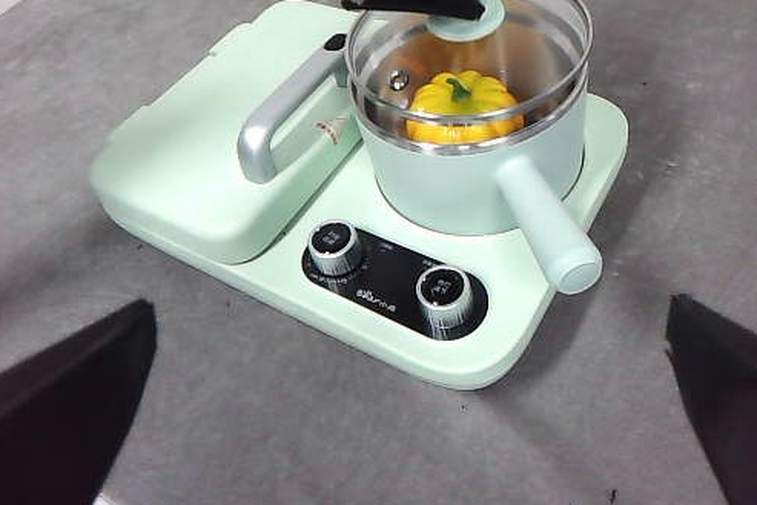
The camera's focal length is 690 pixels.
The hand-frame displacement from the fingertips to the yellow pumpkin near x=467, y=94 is 4.0 cm right, 6.3 cm down and 35.8 cm forward.
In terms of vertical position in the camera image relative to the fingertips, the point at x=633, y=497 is further down.
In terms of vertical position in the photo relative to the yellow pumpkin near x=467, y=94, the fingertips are further down.
